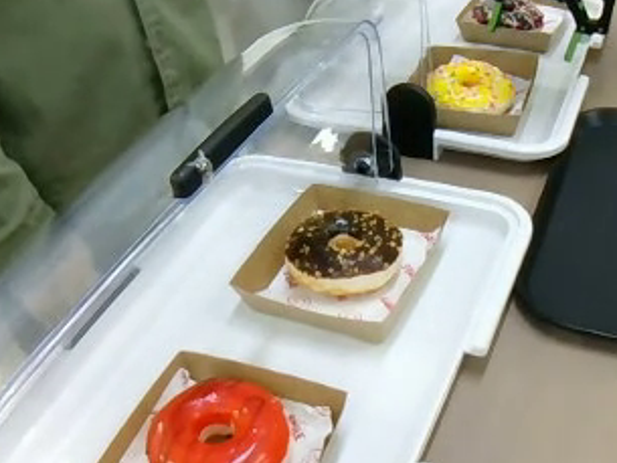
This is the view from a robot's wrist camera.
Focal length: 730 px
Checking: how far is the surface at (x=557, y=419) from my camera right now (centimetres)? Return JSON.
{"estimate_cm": 45.7}
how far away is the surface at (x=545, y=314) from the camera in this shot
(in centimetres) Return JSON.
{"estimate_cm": 52.7}
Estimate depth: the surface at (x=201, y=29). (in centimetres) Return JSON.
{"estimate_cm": 73.5}
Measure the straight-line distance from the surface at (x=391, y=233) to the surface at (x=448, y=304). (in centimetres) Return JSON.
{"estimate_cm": 7.8}
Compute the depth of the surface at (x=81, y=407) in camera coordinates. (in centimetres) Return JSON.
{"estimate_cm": 51.9}
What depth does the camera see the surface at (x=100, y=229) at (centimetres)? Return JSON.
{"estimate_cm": 39.3}
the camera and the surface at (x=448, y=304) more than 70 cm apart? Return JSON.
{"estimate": false}
